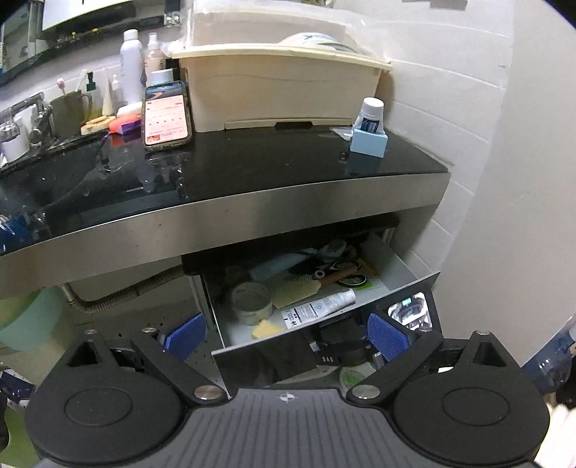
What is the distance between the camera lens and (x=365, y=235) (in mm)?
596

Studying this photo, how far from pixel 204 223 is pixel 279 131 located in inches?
9.71

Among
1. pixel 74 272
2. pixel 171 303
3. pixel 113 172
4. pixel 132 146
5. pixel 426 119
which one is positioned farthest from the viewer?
pixel 171 303

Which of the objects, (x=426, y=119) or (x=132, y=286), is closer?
(x=426, y=119)

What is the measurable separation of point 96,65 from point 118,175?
0.46m

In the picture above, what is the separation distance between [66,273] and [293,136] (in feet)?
1.31

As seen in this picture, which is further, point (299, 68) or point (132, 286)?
point (132, 286)

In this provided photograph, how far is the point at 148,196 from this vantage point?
0.27 meters

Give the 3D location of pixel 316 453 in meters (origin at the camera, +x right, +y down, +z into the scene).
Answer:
(0.005, 0.040, 0.041)

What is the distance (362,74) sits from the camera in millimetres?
432

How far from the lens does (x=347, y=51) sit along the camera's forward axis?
387mm

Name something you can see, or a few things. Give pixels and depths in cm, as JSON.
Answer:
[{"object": "white bottle", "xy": [372, 109], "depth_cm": 33.9}, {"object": "cream dish bin", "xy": [277, 89], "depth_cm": 40.9}, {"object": "black counter", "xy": [252, 162], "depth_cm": 33.8}, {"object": "corrugated pipe", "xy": [122, 298], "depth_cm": 64.1}, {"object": "lit phone", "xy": [166, 114], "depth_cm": 37.2}, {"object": "drawer", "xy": [388, 262], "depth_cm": 57.6}]

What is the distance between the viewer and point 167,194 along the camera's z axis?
0.27m

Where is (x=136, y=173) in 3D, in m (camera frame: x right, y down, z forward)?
(-0.202, -0.101, 0.305)

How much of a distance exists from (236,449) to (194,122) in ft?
1.57

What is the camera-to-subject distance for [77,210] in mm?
243

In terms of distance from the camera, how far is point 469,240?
41.0cm

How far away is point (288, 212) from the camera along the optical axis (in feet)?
1.07
